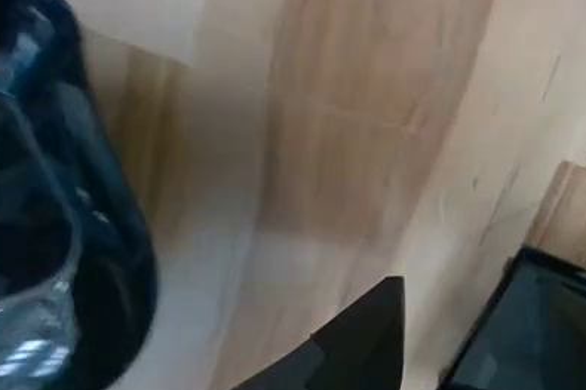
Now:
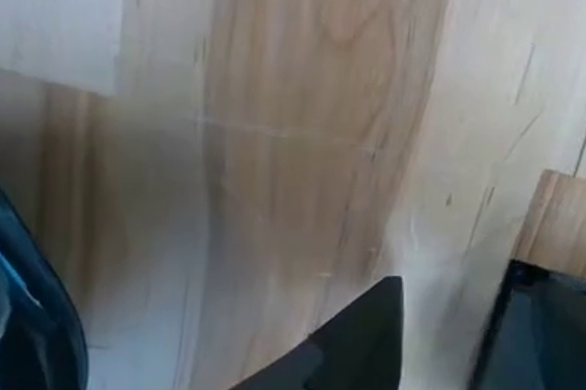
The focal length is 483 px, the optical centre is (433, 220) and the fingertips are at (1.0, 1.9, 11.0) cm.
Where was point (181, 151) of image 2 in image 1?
[246, 120]
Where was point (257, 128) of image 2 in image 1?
[314, 104]
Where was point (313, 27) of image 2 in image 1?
[373, 18]
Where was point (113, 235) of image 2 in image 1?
[176, 191]
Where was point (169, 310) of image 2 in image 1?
[216, 265]
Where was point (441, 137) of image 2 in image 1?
[474, 125]
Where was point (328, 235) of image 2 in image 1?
[366, 206]
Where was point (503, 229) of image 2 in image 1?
[521, 211]
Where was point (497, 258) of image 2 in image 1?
[512, 239]
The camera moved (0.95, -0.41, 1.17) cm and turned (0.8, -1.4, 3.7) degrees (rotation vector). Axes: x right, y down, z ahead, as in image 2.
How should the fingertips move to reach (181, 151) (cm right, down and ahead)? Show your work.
In image 1: (246, 120)
Lens distortion: small
Without the rotation = (246, 120) rotated by (-0.8, 1.4, -3.7) degrees = (254, 140)
Disparity in x = 254 − 181 = 73 px
Pixels from centre = 254 − 433 = -179 px
Depth = (focal length × move right − pixels from centre × move ahead) / disparity = (483 × 0.95 − (-179) × 1.17) / 73 = (458.85 − (-209.43)) / 73 = 668.28 / 73 = 9.2 cm
Right of the camera = (x − centre x) × depth / focal length = (181 − 433) × 9.2 / 483 = -4.8 cm
Down from the camera = (y − centre y) × depth / focal length = (151 − 220) × 9.2 / 483 = -1.3 cm
From the fingertips = (right, down, depth) − fingertips = (-4.8, -1.3, 9.2) − (1.0, 1.9, 11.0) = (-5.8, -3.2, -1.8) cm
Between the fingers? no
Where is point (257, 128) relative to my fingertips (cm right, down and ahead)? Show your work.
In image 1: (314, 104)
Lens distortion: small
Without the rotation = (314, 104) rotated by (-0.8, 1.4, -3.7) degrees = (320, 119)
Disparity in x = 320 − 257 = 63 px
Pixels from centre = 320 − 433 = -113 px
Depth = (focal length × move right − pixels from centre × move ahead) / disparity = (483 × 0.95 − (-113) × 1.17) / 63 = (458.85 − (-132.21)) / 63 = 591.06 / 63 = 9.4 cm
Right of the camera = (x − centre x) × depth / focal length = (257 − 433) × 9.4 / 483 = -3.4 cm
Down from the camera = (y − centre y) × depth / focal length = (128 − 220) × 9.4 / 483 = -1.8 cm
From the fingertips = (right, down, depth) − fingertips = (-3.4, -1.8, 9.4) − (1.0, 1.9, 11.0) = (-4.4, -3.7, -1.6) cm
Between the fingers? no
